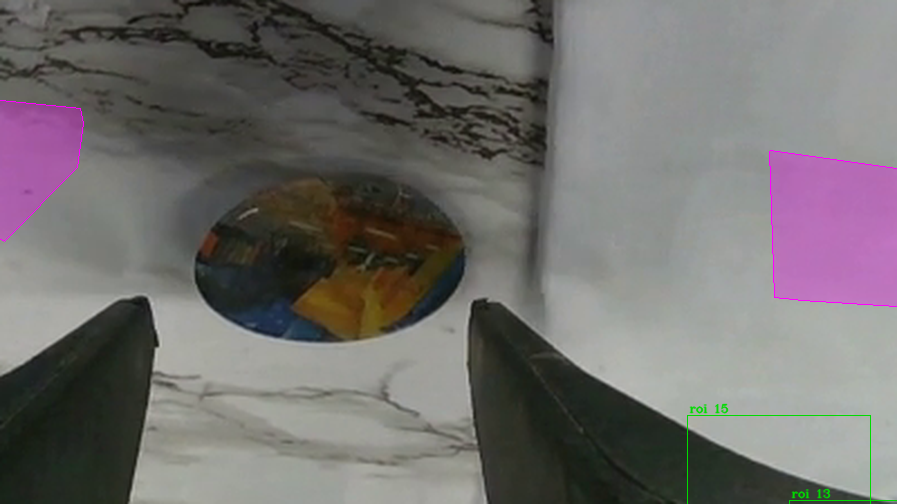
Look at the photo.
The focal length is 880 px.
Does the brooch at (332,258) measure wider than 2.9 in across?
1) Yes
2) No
2) No
